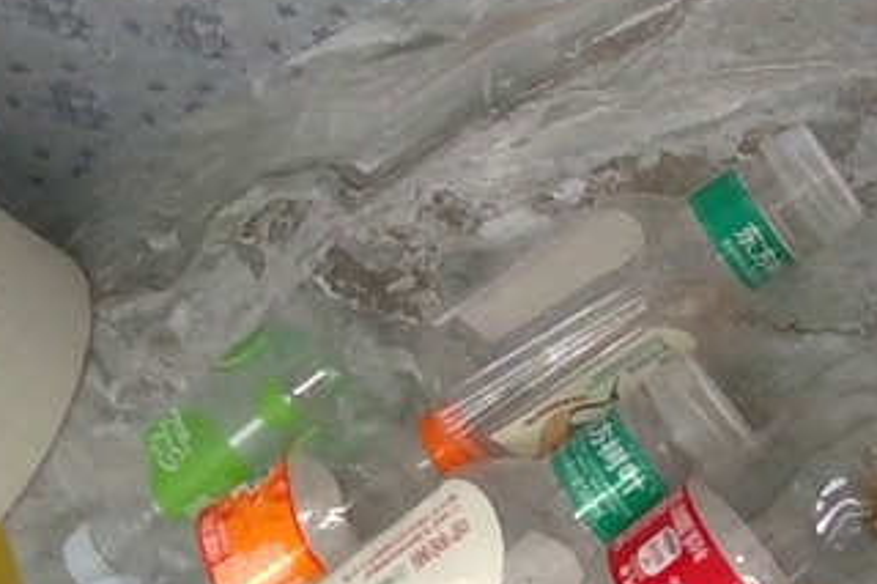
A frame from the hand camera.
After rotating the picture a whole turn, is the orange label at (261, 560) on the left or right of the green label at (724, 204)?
left
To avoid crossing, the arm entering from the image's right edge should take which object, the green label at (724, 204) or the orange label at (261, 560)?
the green label
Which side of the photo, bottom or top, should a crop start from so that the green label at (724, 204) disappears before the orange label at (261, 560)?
top
